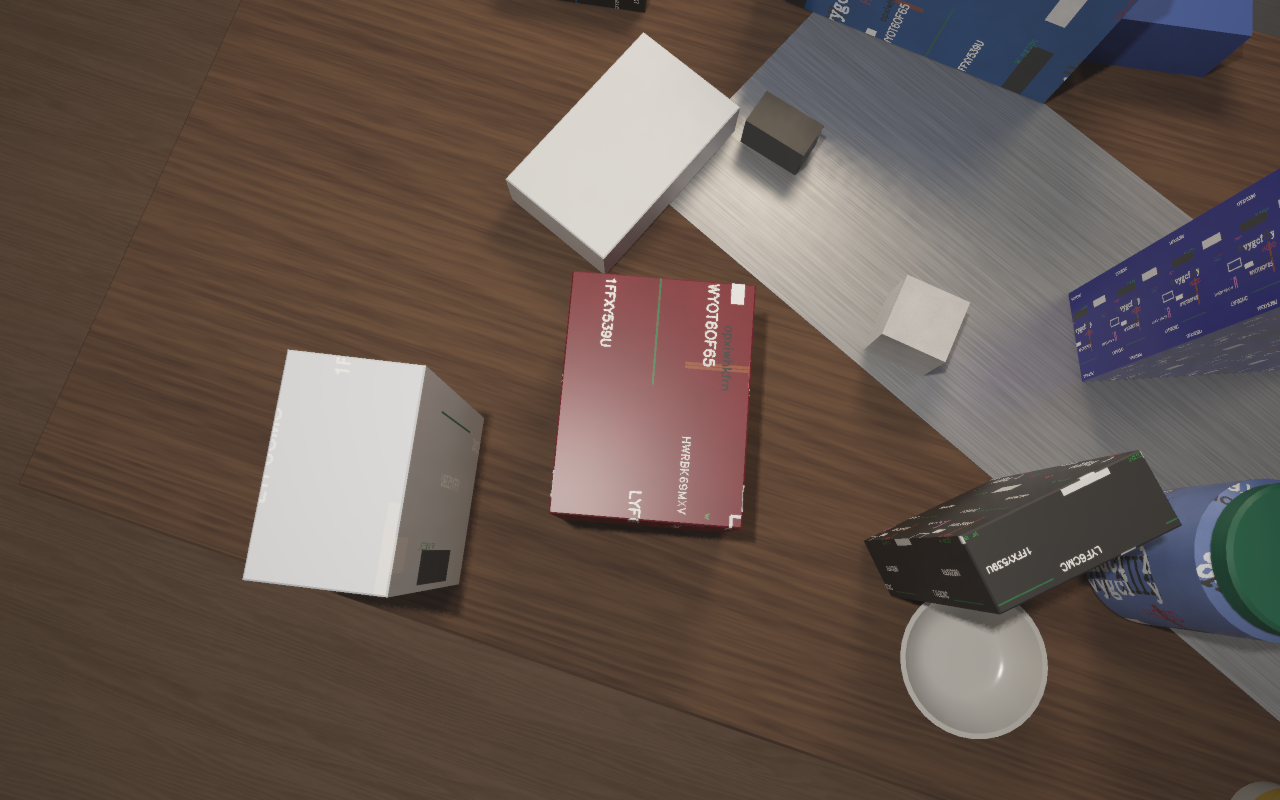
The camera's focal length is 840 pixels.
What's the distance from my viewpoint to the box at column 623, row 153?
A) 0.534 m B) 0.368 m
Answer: A)
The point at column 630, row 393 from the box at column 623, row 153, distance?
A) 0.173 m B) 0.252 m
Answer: A)
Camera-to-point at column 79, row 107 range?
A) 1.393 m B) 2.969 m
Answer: A)
